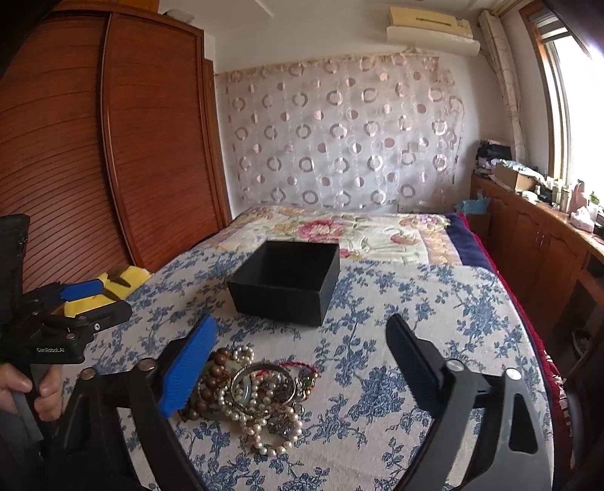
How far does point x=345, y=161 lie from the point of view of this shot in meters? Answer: 1.984 m
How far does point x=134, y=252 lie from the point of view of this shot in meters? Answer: 0.835 m
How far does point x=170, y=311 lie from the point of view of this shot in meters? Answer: 0.334 m
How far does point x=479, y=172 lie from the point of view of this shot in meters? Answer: 1.558 m
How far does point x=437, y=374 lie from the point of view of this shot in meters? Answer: 0.062 m
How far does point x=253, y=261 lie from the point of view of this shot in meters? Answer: 0.358 m
